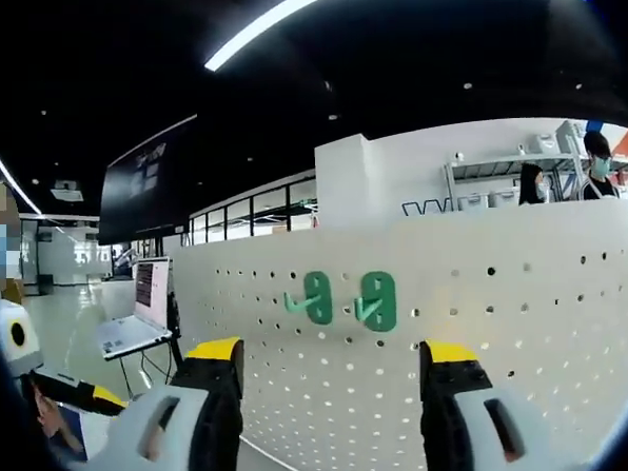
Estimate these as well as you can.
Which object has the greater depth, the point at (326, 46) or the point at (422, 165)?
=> point at (422, 165)
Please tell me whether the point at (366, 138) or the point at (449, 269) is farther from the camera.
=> point at (366, 138)
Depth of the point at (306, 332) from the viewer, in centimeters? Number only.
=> 18
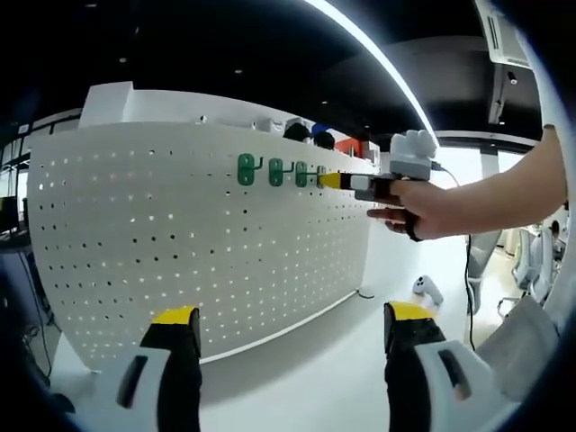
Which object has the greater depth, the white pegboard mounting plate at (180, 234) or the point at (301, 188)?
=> point at (301, 188)
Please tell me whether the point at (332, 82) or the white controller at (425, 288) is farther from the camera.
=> point at (332, 82)
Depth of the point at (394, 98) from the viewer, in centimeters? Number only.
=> 260
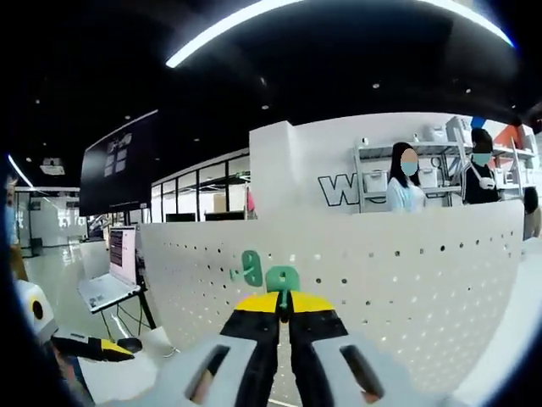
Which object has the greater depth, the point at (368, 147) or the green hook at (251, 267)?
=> point at (368, 147)
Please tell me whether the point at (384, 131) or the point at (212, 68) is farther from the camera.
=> point at (384, 131)
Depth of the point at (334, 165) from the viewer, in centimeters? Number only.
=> 256
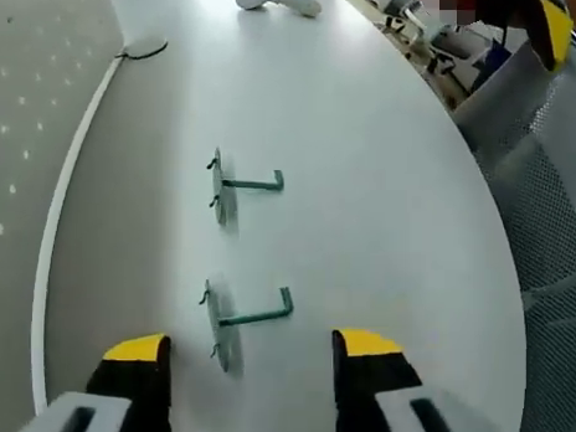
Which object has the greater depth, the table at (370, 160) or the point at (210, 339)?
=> table at (370, 160)
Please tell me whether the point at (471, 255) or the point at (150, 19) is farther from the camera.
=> point at (150, 19)
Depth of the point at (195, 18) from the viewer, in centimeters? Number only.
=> 28
